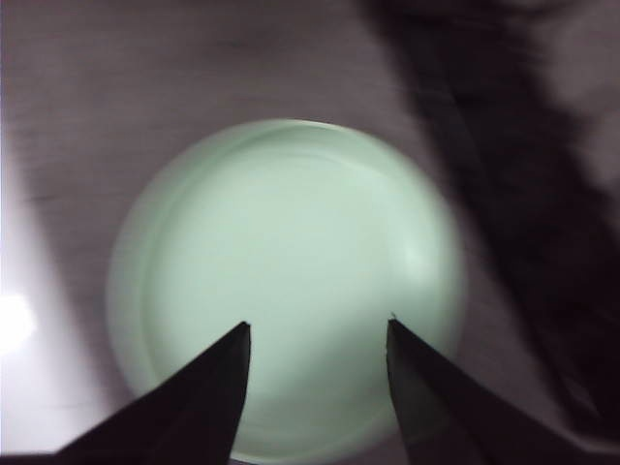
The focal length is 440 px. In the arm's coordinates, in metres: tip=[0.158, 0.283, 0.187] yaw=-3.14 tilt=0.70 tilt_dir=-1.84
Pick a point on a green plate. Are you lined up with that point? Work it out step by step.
Green plate: at (300, 230)
Going straight down, the gripper lands at: (259, 351)
Gap right in the picture ≈ 0.023 m
Gap up in the picture ≈ 0.078 m
Picture right, in the arm's axes = (cos(yaw), sin(yaw)) = (cos(-3.14), sin(-3.14)) = (-1.000, -0.002)
Picture up, in the arm's axes = (-sin(yaw), cos(yaw)) = (0.002, -1.000)
Move = gap right × picture right + gap up × picture up = 0.023 × (-1.000, -0.002) + 0.078 × (0.002, -1.000) = (-0.023, -0.078) m
Target = tip + move = (0.158, 0.283) + (-0.023, -0.078) = (0.135, 0.205) m
Distance to move = √((-0.023)² + (-0.078)²) = 0.081 m
Lined up (within 0.02 m)? 0.081 ≥ 0.02, so no
